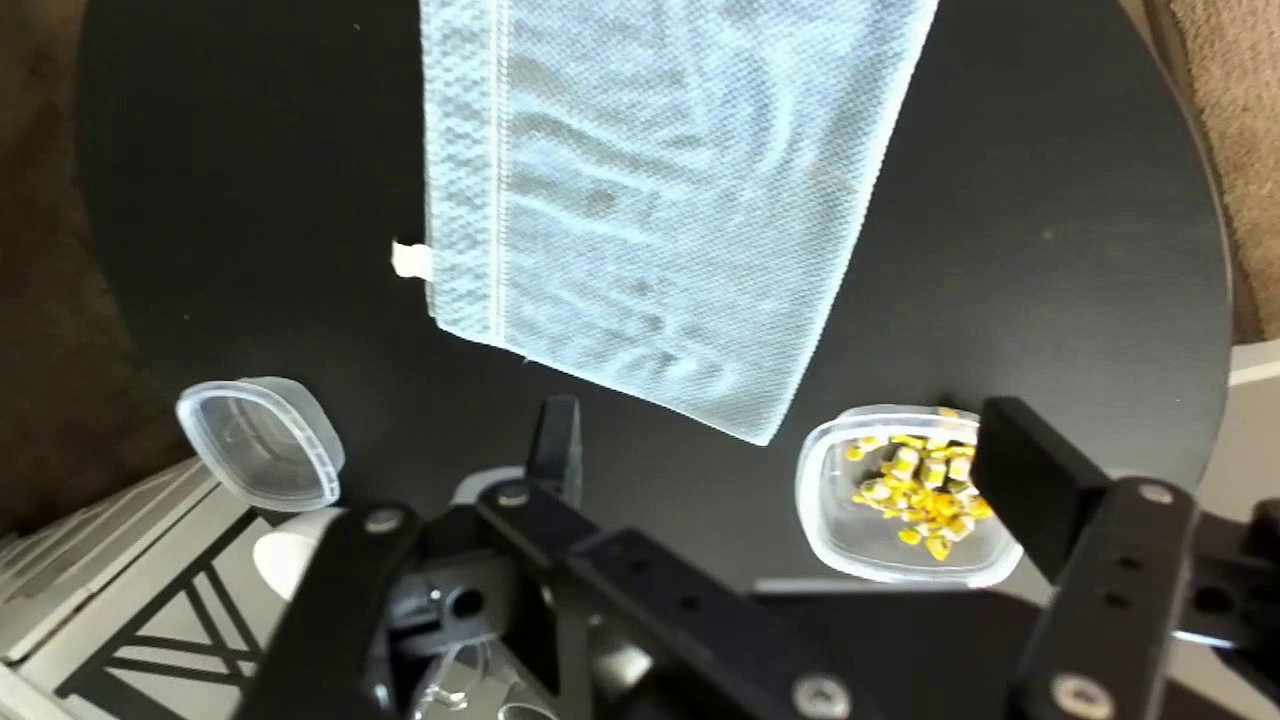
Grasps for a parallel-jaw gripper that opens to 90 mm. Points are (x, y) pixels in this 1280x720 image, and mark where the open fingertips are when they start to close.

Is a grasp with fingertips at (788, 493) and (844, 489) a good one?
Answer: Yes

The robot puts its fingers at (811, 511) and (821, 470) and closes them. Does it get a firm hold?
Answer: No

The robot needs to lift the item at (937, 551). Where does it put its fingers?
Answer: [[783, 493], [849, 482]]

